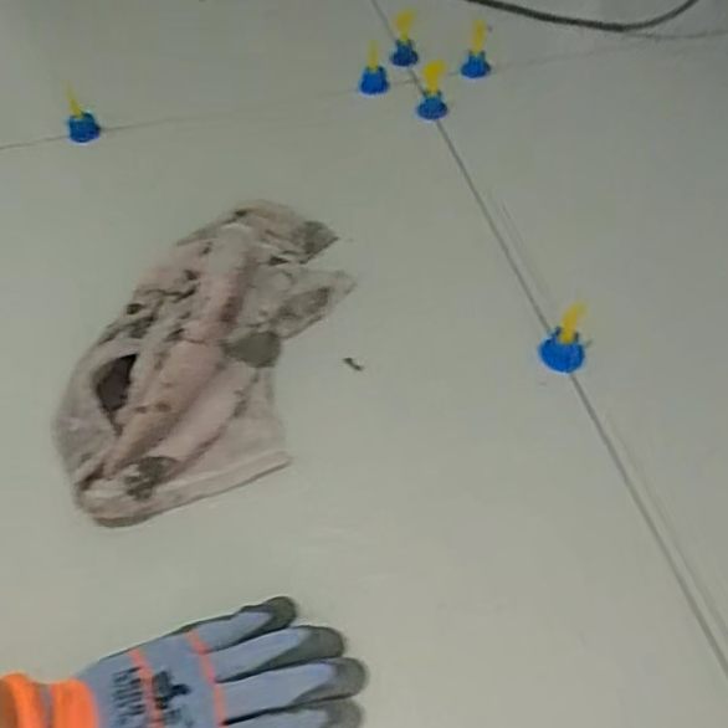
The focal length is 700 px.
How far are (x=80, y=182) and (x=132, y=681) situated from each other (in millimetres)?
607

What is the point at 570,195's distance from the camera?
77.7 cm

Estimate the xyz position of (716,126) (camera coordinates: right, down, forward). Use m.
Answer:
(0.364, -0.246, 0.721)

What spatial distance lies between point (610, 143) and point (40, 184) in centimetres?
63.1

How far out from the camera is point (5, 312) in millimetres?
934

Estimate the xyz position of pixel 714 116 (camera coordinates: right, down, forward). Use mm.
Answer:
(359, -254, 713)

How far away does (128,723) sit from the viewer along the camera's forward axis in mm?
340

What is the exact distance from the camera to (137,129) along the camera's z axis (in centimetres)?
71.8

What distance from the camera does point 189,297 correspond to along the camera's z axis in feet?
1.73

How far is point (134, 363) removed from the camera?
491mm

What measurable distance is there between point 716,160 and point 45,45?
83.1cm

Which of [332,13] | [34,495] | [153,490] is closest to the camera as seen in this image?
[153,490]

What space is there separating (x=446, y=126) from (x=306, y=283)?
26.6cm

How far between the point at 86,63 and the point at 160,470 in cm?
86.3

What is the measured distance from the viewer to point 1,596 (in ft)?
1.81

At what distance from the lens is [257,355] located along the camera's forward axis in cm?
51.0

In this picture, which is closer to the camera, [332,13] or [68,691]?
[68,691]

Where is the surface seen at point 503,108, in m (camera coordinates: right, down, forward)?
(0.141, -0.258, 0.704)

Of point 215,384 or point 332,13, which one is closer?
point 215,384

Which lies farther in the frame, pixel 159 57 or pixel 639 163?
pixel 159 57

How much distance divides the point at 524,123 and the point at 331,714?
0.59 metres

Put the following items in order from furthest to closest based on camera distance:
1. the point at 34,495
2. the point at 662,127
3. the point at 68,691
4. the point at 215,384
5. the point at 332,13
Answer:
the point at 332,13 > the point at 662,127 > the point at 34,495 > the point at 215,384 > the point at 68,691

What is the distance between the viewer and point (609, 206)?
0.78 m
